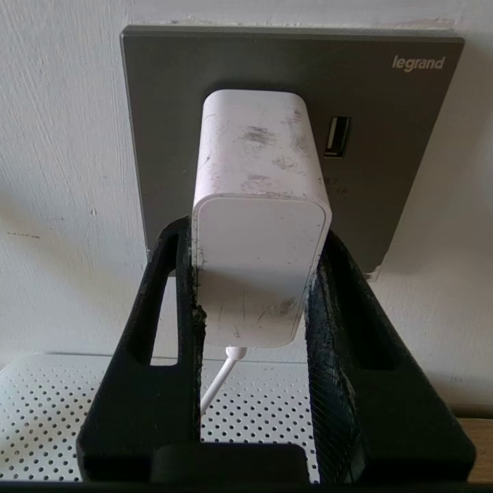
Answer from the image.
the white adapter at (x=261, y=206) real-world length (inches) = 2.7
width (the white adapter at (x=261, y=206)) (inches) = 1.2
depth of the dark grey wall socket at (x=370, y=77) (inches) = 4.6
depth at the white adapter at (x=261, y=206) (inches) = 3.7
